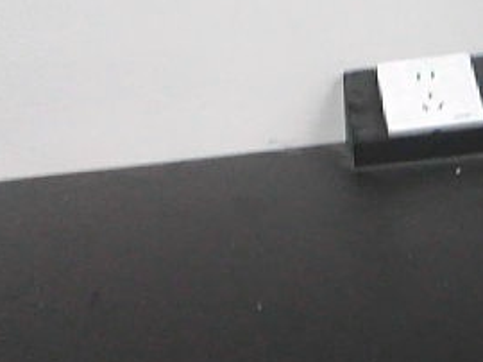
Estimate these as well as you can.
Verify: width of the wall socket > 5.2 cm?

Yes.

